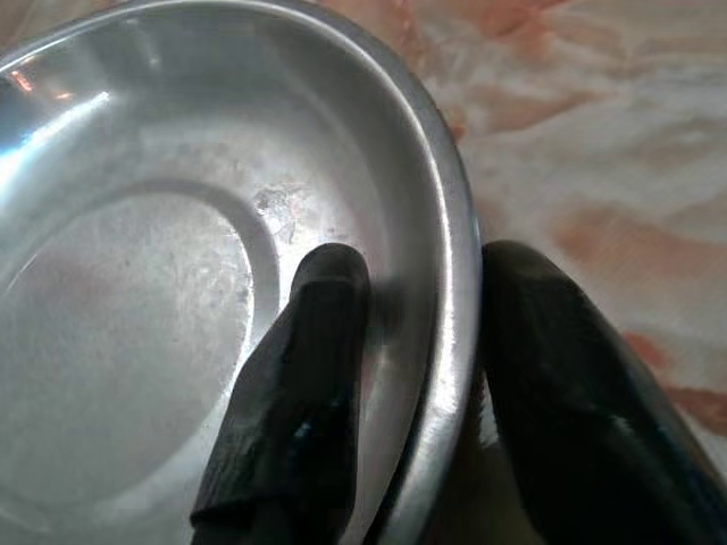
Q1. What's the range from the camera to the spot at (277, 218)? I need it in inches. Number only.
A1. 5.1

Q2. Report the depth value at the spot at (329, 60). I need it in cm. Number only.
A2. 11.6

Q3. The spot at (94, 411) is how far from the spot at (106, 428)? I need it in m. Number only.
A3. 0.006

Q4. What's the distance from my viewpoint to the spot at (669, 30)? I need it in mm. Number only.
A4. 127

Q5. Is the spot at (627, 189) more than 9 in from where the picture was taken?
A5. No.

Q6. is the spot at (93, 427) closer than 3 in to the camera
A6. No.

